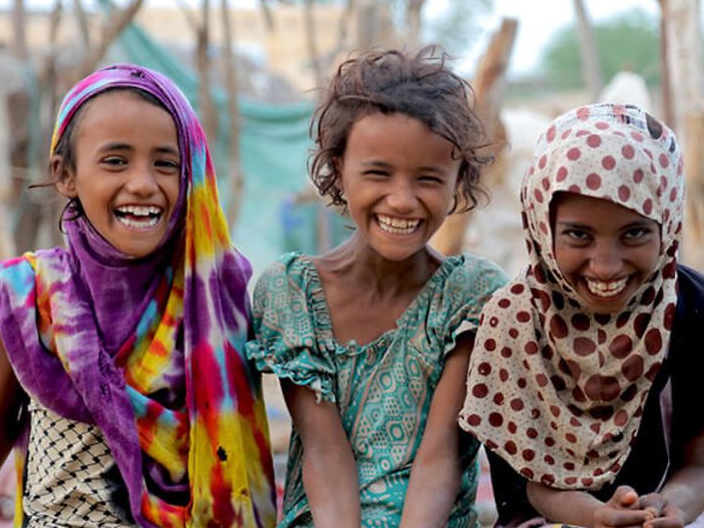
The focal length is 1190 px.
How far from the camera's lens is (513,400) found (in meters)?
2.35

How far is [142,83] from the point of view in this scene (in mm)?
2535

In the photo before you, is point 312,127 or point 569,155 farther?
point 312,127

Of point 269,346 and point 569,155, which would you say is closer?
point 569,155

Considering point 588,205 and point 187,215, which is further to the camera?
point 187,215

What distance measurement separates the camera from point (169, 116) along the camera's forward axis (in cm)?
254

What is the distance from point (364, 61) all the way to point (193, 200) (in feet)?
1.59

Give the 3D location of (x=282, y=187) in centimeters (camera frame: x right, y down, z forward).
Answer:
(-54, -60, 926)

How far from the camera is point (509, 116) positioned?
25.5 ft

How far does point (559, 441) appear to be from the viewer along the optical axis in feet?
7.69

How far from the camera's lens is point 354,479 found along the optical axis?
2.48 m

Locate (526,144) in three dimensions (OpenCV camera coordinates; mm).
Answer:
(1091, -749, 7377)

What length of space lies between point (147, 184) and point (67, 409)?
50 cm

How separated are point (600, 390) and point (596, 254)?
0.29 meters

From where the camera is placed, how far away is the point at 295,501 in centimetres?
256

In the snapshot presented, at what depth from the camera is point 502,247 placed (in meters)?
7.63

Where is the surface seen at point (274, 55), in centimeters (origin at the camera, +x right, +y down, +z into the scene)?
(-182, -489, 2794)

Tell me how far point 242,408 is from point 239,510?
0.22 m

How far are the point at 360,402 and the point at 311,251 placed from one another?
23.7 feet

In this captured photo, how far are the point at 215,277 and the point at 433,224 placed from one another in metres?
0.48

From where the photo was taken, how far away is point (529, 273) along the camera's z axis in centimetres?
237
